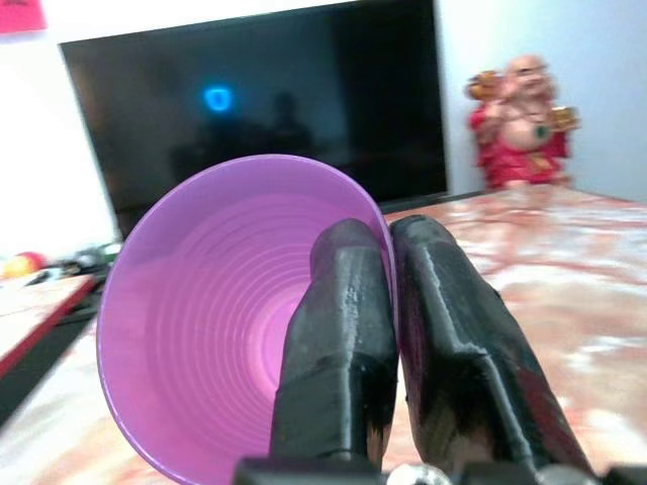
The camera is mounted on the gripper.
I'd like the distance from the camera to the cup seen at <234, 314>.
Answer: about 138 millimetres
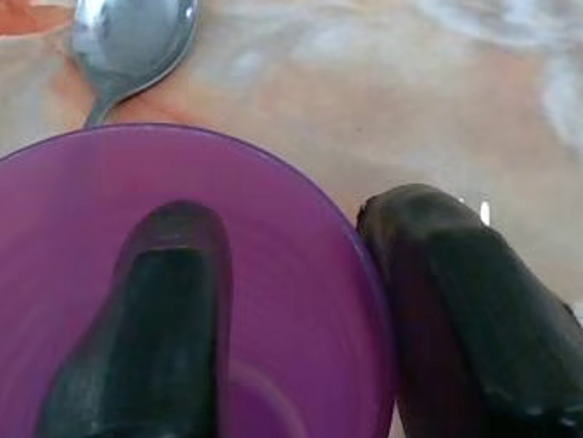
I'd like the distance from the camera to the spot at <279, 97>.
Answer: about 212 millimetres
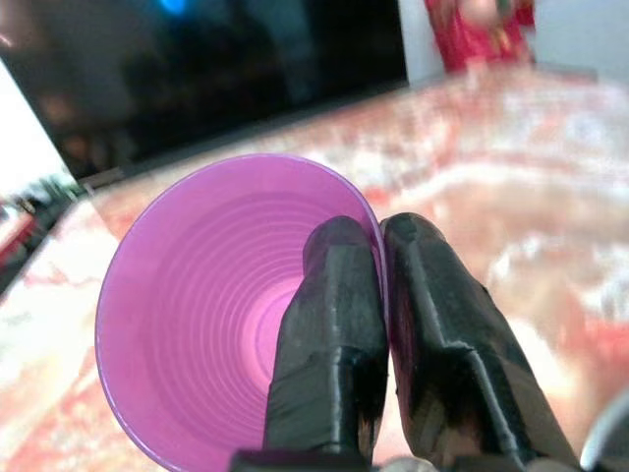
I'd like the distance from the camera to the cup seen at <207, 295>.
Answer: about 131 millimetres
